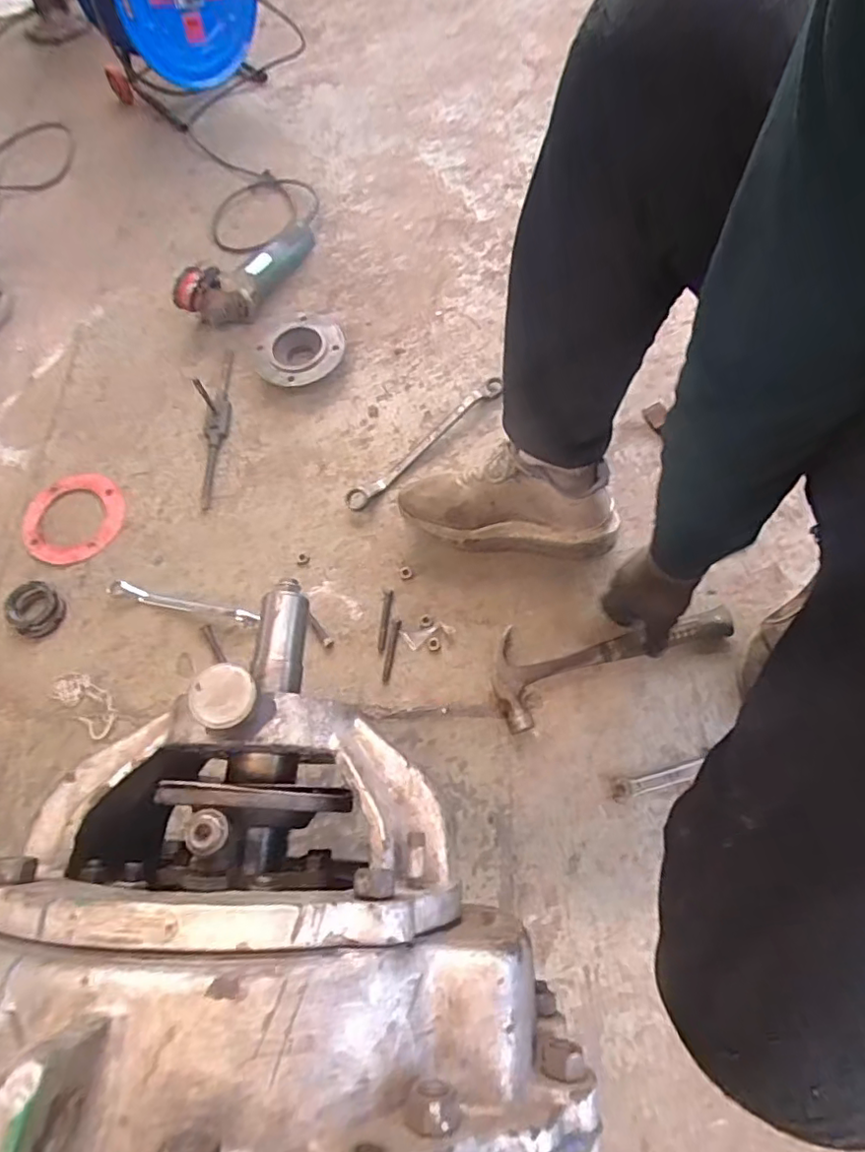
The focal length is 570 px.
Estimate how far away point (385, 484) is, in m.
0.86
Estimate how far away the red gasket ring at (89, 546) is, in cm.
86.6
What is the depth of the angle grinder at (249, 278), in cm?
98.9
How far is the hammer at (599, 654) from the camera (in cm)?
72.9
